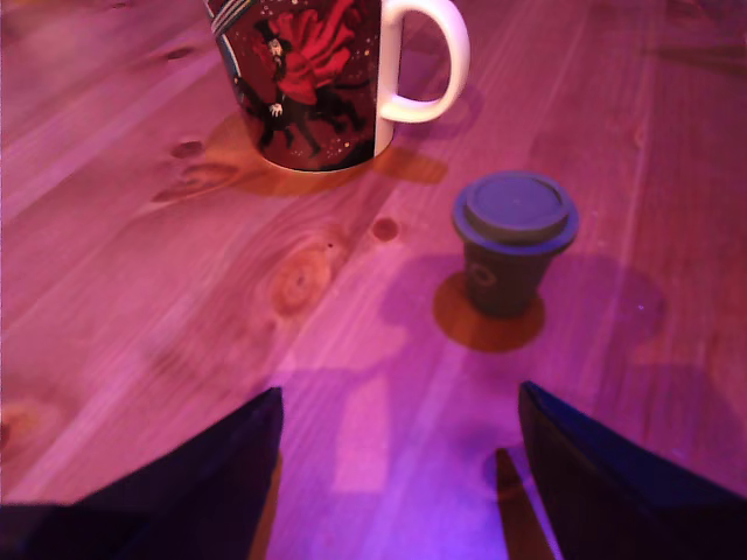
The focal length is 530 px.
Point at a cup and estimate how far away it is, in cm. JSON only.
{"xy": [312, 64], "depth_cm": 20.0}
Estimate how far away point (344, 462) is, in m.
0.147
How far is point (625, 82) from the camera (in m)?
0.283
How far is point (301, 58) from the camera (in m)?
0.198
